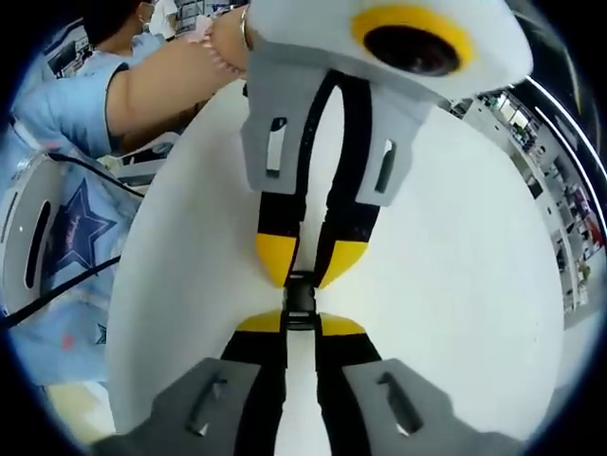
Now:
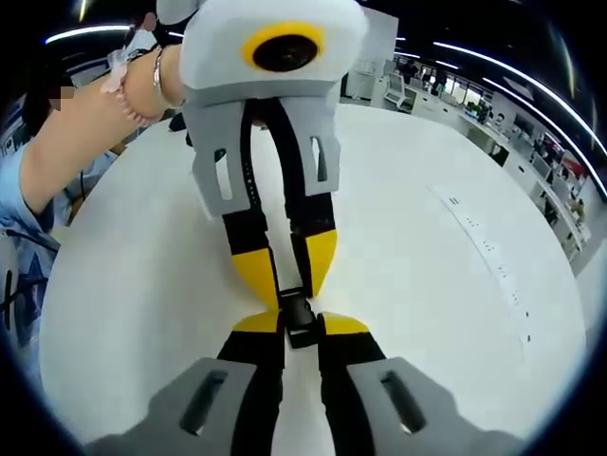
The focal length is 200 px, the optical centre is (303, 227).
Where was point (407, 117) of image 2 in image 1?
[479, 138]
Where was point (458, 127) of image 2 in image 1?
[503, 150]
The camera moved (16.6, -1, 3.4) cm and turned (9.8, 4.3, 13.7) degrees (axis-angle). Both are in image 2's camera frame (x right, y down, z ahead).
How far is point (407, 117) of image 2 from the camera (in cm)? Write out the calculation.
In image 1: (479, 138)
Lens distortion: too large to triangulate
Depth by eye: about 50.4 cm
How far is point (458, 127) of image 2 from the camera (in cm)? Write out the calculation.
In image 1: (503, 150)
Lens distortion: too large to triangulate
Depth by eye: about 153.9 cm
